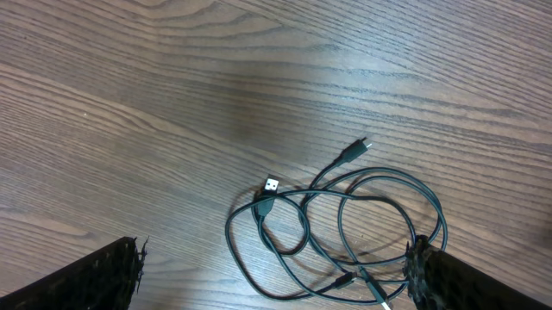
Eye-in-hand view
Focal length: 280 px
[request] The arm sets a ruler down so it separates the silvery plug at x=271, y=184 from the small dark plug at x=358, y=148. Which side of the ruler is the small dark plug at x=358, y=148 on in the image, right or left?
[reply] right
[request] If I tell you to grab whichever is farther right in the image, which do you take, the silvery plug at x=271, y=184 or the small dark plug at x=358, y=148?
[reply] the small dark plug
